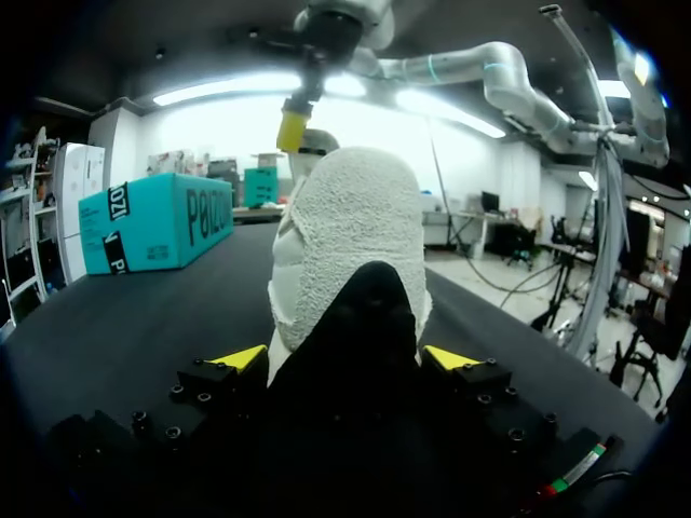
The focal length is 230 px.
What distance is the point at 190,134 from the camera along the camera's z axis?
2312 millimetres

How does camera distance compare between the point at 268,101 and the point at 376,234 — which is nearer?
the point at 376,234

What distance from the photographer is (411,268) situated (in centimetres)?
8.4

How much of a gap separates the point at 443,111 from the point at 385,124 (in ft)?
3.420

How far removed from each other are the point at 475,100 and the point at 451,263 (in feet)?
9.510

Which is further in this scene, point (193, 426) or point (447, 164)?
point (447, 164)

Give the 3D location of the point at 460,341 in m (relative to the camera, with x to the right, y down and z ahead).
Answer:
(0.089, 0.060, 0.155)

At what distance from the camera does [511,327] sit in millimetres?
168

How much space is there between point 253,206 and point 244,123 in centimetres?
131.4

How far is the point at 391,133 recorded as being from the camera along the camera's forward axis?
3053mm

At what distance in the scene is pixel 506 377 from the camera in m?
0.057

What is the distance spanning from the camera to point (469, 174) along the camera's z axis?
3.559m

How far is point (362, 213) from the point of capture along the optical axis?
0.079 metres

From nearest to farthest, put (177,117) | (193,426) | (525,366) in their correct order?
(193,426)
(525,366)
(177,117)

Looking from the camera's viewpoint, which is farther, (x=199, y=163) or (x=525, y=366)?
(x=199, y=163)

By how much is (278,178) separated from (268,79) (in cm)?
143.1

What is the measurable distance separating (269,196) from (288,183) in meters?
0.456

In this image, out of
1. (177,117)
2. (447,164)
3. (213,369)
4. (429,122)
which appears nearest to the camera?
(213,369)

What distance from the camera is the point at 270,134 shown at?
264.6cm

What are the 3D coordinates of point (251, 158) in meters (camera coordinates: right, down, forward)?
(-1.298, -1.453, 2.671)

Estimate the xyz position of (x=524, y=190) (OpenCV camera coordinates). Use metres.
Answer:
(3.522, -1.473, 3.328)

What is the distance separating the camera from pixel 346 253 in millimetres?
79

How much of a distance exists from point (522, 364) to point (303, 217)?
0.571ft
